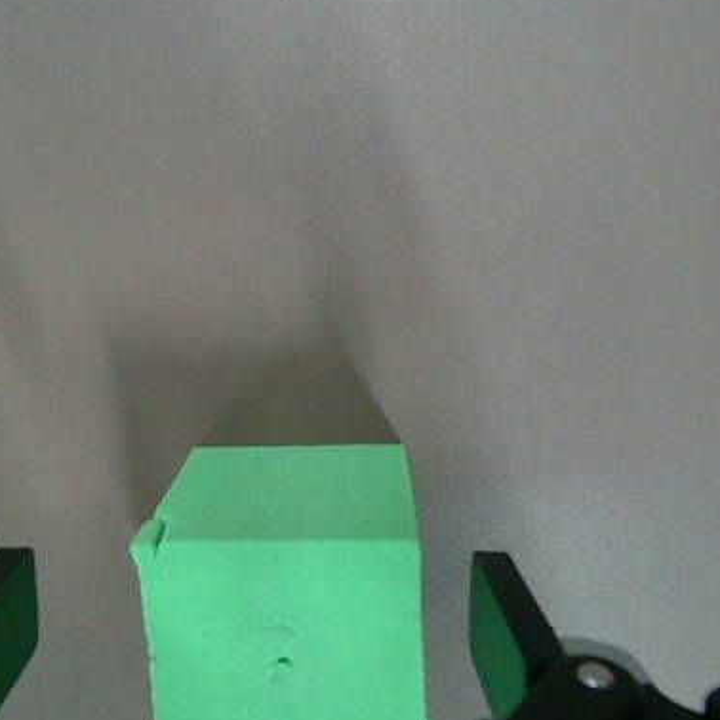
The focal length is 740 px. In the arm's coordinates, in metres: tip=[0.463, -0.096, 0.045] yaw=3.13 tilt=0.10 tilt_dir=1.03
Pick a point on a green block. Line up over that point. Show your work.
Green block: at (282, 614)
Spot straight below the gripper: (252, 593)
Offset right in the image ≈ 0.007 m
Offset up in the image ≈ -0.001 m
Image right, in the arm's axes = (cos(yaw), sin(yaw)) = (cos(3.13), sin(3.13)) = (-1.000, 0.012)
Image up, in the arm's axes = (-sin(yaw), cos(yaw)) = (-0.012, -1.000)
Move = offset right × image right + offset up × image up = 0.007 × (-1.000, 0.012) + (-0.001) × (-0.012, -1.000) = (-0.007, 0.001) m
Target = tip + move = (0.463, -0.096) + (-0.007, 0.001) = (0.456, -0.095) m
Distance to move = √((-0.007)² + 0.001²) = 0.007 m
Lined up already (within 0.02 m)? 0.007 < 0.02, so yes
